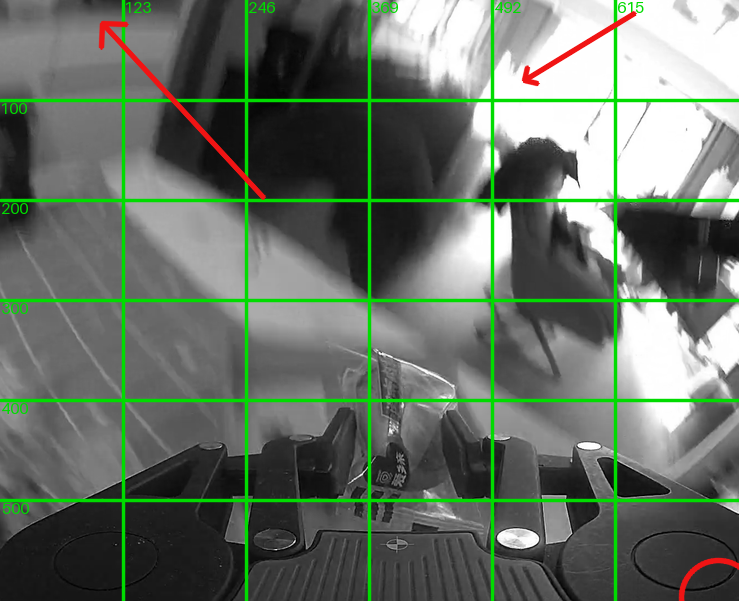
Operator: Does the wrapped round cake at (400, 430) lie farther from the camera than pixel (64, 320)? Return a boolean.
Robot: false
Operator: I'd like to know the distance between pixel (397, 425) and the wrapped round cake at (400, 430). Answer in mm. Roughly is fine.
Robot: 2
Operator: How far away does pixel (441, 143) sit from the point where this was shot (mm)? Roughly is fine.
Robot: 1809
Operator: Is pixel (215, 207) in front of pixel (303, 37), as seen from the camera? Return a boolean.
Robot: true
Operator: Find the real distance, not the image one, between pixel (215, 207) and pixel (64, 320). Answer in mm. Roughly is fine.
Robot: 284
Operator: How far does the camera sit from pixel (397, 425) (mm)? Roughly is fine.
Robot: 138
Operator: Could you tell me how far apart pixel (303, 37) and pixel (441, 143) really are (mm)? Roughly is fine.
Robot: 975
